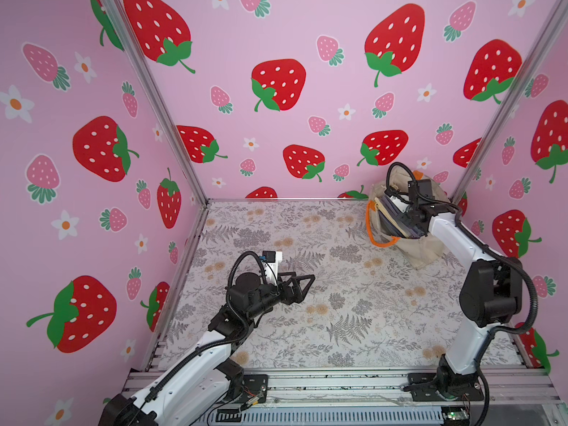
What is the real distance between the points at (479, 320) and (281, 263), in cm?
68.6
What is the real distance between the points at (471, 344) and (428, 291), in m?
0.376
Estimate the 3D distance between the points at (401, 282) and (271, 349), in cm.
51.1
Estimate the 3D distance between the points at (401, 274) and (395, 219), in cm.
21.0
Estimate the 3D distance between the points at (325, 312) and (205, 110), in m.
0.830
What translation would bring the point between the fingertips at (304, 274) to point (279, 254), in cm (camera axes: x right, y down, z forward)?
-6.5, -6.5, -5.9
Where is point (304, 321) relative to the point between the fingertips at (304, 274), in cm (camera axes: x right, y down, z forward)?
-0.5, 17.6, 11.4
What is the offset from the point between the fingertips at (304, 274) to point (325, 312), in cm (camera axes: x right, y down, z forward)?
6.5, 15.4, 13.0
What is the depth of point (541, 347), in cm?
79.0
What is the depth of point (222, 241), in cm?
109.4
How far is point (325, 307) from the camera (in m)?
0.914
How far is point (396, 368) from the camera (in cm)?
80.3
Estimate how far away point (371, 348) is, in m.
0.828
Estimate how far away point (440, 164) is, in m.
1.134
